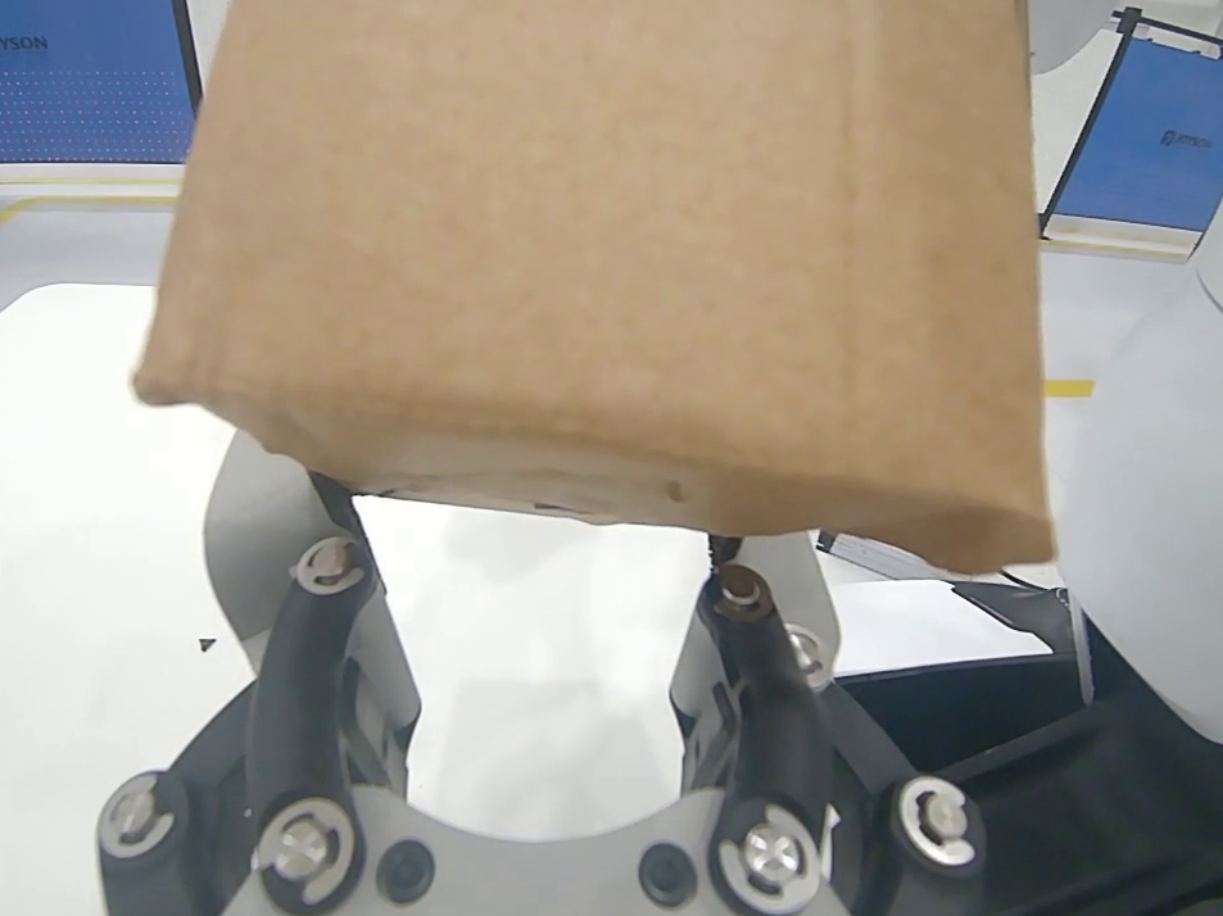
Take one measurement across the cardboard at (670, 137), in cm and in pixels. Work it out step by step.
Actual size ≈ 8.3 cm
Edge pixels: (211, 76), (1032, 186)
Size in pixels = √((1032 − 211)² + (186 − 76)²) = 828 px
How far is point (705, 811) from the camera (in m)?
0.063
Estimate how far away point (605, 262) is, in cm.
5.4
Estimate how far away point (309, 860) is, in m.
0.056
